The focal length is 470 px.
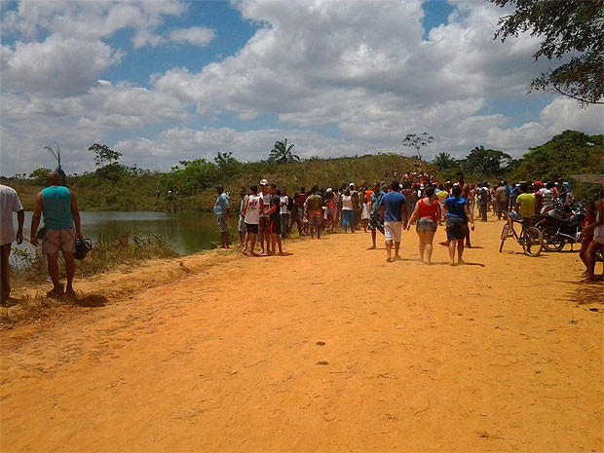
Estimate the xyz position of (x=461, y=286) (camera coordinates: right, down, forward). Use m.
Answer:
(2.53, 0.96, 7.42)

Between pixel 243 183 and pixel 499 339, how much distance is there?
4784 cm

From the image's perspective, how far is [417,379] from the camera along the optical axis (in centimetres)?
425

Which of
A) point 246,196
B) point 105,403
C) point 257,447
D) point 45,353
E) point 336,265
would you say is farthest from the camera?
point 246,196

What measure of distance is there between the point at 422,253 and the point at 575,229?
14.3 ft

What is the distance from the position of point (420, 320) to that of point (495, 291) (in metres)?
1.98

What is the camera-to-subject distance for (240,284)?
332 inches

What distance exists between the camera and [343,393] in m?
4.05

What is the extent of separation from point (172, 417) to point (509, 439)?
8.48ft

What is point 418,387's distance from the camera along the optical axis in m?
4.11

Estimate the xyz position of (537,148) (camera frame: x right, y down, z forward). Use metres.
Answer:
(22.03, -7.30, 43.69)

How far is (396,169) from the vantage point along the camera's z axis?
4397 centimetres

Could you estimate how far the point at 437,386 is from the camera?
4125mm

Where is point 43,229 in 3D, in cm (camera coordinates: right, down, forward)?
(-390, 4, 703)

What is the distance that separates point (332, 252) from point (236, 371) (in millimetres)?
7650

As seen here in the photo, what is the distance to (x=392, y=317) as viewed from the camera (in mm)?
5945

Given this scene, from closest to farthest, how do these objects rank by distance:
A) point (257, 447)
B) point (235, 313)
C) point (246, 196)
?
point (257, 447), point (235, 313), point (246, 196)

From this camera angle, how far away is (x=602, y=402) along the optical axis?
3848 mm

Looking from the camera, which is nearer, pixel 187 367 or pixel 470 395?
pixel 470 395

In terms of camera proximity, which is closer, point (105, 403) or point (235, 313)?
point (105, 403)

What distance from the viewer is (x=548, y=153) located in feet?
128

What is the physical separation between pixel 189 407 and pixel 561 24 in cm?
775

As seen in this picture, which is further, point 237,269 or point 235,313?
point 237,269
